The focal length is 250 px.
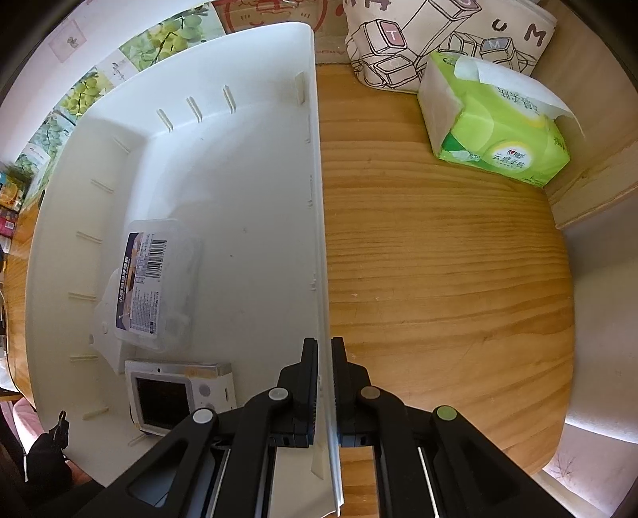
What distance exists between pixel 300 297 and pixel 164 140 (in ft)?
0.745

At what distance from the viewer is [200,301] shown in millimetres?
163

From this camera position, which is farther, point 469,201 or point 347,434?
point 469,201

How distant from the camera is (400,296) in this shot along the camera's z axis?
0.534 ft

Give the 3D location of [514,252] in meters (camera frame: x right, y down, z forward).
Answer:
(0.163, -0.025, 0.164)

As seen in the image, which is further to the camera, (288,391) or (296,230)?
(296,230)

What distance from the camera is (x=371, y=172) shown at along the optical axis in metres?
0.179

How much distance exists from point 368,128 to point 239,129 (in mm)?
118

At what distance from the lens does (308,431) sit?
2.60 inches

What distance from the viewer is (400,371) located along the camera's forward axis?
0.508 feet

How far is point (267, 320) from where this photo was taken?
159mm

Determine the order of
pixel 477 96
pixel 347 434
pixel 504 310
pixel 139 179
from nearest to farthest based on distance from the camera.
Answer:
1. pixel 347 434
2. pixel 477 96
3. pixel 504 310
4. pixel 139 179

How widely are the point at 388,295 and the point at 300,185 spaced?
0.102m

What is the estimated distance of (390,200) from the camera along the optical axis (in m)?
0.174

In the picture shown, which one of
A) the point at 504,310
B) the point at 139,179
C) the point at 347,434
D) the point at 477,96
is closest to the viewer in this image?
the point at 347,434

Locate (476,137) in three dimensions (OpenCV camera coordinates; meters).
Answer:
(0.114, -0.108, 0.134)

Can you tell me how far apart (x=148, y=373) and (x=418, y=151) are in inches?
10.84

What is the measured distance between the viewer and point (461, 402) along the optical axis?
0.148m

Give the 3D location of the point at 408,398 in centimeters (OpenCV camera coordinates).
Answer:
(6.0, 8.2, 15.1)

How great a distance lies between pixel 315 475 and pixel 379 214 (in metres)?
0.200

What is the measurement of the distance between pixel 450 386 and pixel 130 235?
26.0 centimetres

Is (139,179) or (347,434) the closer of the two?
(347,434)

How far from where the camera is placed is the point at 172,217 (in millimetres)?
175
